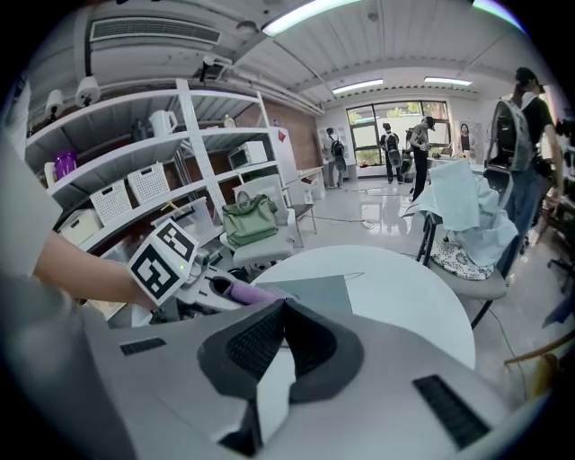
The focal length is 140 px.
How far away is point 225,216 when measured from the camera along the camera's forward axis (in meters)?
1.12

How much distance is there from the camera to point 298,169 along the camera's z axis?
3262 mm

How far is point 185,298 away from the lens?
0.13 metres

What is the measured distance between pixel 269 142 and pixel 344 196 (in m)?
2.09

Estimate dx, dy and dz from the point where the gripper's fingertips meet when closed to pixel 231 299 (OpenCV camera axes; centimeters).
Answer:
(-7.7, 4.6, 7.5)

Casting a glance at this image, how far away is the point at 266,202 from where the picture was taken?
1.16 metres

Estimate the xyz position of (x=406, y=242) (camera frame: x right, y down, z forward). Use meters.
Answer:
(1.276, 0.098, 1.185)

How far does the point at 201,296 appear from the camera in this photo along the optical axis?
0.491 ft

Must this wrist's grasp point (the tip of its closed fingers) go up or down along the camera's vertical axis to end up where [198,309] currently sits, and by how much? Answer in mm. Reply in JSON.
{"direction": "down", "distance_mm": 50}

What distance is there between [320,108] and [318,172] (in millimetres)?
2715

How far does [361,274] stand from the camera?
0.29 m

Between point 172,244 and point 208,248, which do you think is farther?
point 208,248

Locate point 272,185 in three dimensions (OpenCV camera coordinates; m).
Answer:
(-0.134, -0.420, 1.155)

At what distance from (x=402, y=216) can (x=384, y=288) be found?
6.745 ft

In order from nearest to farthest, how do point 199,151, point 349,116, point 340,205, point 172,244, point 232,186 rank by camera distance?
1. point 172,244
2. point 199,151
3. point 232,186
4. point 340,205
5. point 349,116

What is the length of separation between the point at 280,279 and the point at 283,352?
180 millimetres

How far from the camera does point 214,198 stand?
105.2 centimetres

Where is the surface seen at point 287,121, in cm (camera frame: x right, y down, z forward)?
(-2.0, -268.2, 272.9)

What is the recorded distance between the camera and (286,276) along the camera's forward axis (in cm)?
35.3

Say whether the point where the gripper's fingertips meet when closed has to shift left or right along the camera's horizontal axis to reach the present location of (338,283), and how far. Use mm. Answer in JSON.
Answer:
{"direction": "right", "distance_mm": 115}

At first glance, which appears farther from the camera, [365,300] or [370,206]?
[370,206]

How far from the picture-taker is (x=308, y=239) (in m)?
1.75

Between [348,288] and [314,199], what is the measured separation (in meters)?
3.11

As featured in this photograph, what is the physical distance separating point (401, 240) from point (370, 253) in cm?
135.7

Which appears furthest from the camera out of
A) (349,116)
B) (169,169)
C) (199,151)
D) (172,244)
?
(349,116)

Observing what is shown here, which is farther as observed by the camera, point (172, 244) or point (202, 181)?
point (202, 181)

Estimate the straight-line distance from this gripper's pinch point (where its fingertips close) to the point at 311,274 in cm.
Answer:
24.5
